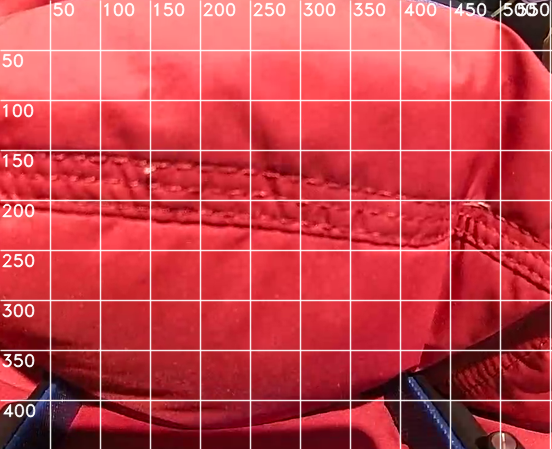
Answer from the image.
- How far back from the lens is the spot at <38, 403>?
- 0.069 m
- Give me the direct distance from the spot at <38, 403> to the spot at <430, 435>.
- 0.096 m
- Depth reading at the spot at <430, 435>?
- 0.076 m
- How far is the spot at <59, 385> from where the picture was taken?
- 0.077 m
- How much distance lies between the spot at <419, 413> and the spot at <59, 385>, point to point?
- 0.093 m
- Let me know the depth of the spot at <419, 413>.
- 0.083 m
